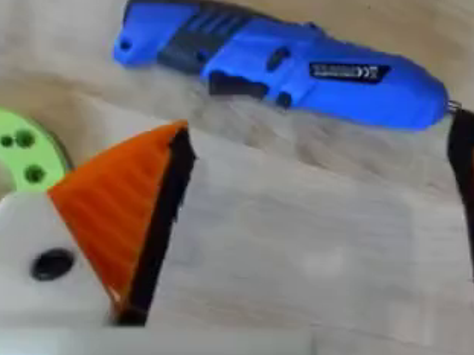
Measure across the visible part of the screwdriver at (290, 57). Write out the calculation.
True size ~ 4.9 cm
Edges: (279, 105), (299, 23)
Size in pixels = sqrt((299 - 279)**2 + (105 - 23)**2) = 84 px
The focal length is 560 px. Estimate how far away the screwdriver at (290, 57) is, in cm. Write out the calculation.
Depth = focal length * true size / size in pixels = 560 * 4.9 / 84 = 32.7 cm
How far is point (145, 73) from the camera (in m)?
0.334
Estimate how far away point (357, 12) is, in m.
0.384
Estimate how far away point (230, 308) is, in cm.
32.5
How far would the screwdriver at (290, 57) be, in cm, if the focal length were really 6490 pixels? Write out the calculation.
Depth = focal length * true size / size in pixels = 6490 * 4.9 / 84 = 378.6 cm
